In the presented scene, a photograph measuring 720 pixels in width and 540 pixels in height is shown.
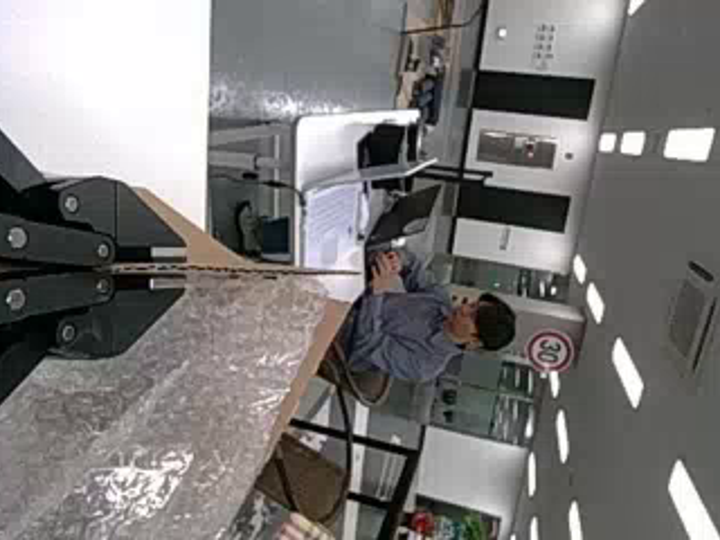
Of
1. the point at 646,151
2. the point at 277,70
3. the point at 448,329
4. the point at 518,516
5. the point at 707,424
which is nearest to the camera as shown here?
the point at 448,329

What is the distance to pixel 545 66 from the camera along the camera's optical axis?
8.657m

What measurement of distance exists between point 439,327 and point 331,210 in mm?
896

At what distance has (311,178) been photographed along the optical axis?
3.693ft

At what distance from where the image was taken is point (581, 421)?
6.621 m

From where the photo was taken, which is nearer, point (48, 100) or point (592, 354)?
point (48, 100)

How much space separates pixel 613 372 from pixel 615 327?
0.573m

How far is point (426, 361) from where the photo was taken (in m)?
1.929

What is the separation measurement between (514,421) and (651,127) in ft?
24.682

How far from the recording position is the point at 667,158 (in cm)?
493.5

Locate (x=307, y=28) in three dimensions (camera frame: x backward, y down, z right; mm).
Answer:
(-2620, -1306, -282)

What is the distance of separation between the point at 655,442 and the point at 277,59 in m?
4.154

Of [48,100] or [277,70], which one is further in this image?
[277,70]

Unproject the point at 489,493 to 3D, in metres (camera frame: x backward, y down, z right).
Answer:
(-10.444, 4.872, 2.817)

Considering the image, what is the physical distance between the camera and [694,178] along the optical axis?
4.153 metres

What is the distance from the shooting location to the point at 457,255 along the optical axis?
10.140 metres

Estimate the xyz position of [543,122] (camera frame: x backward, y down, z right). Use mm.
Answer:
(-8906, -2757, 3427)

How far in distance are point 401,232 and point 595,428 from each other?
5571 millimetres

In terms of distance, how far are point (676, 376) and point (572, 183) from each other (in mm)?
5935

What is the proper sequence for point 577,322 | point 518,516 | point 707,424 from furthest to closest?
point 518,516 > point 577,322 > point 707,424

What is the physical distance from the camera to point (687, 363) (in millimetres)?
3504

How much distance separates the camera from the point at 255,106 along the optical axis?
2287mm

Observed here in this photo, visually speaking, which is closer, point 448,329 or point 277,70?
point 448,329
